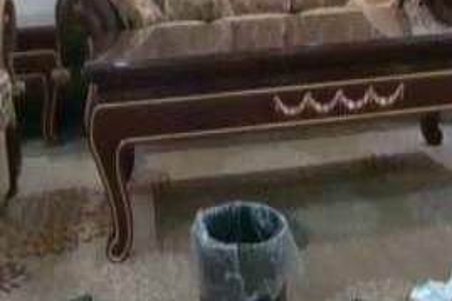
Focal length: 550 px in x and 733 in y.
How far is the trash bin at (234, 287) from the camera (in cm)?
127.0
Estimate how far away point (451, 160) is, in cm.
242.7
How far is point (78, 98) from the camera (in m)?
2.87
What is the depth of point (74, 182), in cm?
248.8
